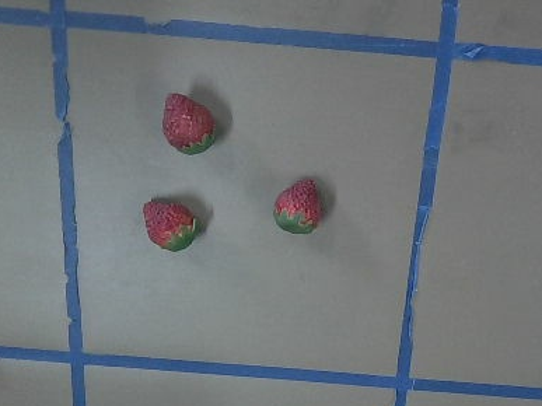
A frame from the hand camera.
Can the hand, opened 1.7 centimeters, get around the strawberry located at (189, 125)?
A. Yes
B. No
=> B
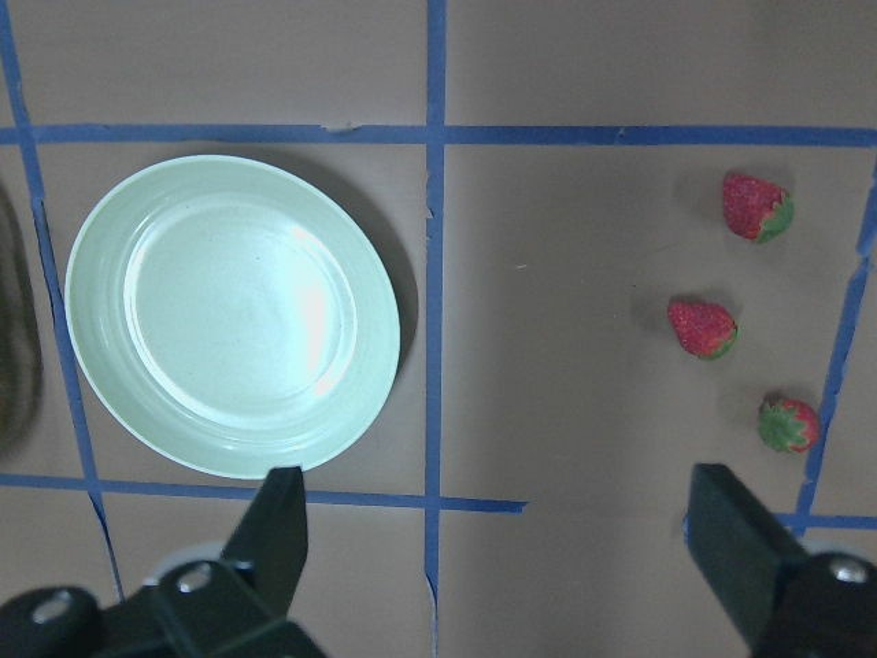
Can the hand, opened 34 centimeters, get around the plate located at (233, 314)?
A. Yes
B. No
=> A
